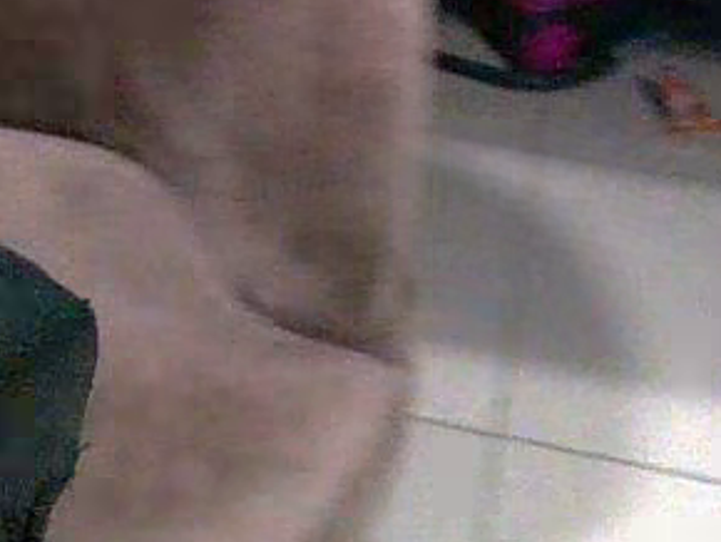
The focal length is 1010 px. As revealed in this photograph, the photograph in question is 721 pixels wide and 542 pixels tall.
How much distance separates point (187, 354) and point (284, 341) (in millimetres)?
65

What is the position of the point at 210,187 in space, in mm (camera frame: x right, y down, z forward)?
(-103, -56, 675)

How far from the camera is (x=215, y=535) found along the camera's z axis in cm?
55.6

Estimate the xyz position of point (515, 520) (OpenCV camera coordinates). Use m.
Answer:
(0.150, 0.244, 0.999)

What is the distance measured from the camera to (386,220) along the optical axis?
592 mm

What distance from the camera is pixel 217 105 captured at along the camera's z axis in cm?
64.2

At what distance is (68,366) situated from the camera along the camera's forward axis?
0.309 feet

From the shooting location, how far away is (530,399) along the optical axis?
1.116 meters

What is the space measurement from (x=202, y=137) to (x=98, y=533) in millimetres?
267

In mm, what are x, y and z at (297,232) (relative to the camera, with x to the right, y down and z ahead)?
(-40, -24, 614)

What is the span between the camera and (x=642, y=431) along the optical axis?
109.4 cm

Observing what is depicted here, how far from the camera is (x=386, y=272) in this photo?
0.618 metres

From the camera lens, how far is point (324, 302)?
64.0 centimetres

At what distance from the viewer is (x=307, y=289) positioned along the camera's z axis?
637 millimetres

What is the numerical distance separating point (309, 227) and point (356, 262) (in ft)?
0.117
